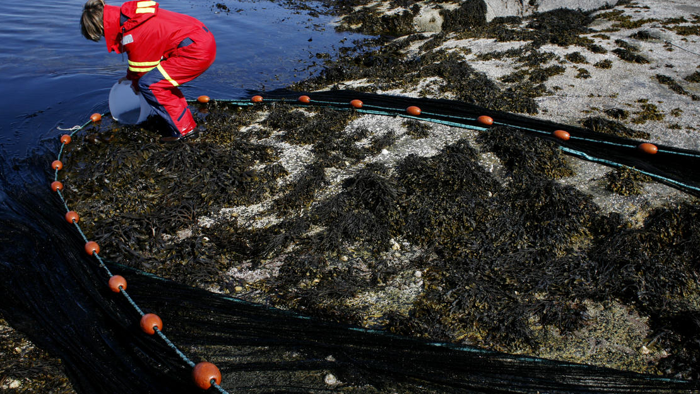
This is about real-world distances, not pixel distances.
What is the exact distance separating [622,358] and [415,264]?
161 centimetres

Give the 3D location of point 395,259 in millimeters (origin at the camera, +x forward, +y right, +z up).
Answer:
(3749, 407, -555)

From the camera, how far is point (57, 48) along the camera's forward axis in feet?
32.0

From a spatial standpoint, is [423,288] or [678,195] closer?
[423,288]

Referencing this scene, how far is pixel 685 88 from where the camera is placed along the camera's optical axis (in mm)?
6307

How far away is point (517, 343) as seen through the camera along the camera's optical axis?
115 inches

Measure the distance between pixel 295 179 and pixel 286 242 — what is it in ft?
3.69

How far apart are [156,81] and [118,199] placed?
1598 mm

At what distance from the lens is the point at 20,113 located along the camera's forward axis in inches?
271

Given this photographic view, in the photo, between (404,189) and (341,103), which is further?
(341,103)

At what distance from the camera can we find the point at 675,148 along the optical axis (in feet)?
16.0

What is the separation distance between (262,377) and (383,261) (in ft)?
4.65

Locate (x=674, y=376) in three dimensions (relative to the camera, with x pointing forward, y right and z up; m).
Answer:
(2.66, 2.09, -1.16)

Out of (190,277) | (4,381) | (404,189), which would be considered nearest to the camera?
(4,381)

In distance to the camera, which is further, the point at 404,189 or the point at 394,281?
the point at 404,189

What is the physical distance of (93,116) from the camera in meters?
6.26

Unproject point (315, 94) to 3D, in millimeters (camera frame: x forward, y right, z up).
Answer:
(7010, -561, 1701)

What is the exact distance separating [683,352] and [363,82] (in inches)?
247

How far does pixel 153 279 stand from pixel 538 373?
2992mm

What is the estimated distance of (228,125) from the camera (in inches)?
240

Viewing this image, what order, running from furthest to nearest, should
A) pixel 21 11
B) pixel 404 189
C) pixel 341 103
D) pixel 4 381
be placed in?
1. pixel 21 11
2. pixel 341 103
3. pixel 404 189
4. pixel 4 381

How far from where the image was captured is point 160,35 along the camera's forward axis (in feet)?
16.2

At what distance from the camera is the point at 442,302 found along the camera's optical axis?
3276mm
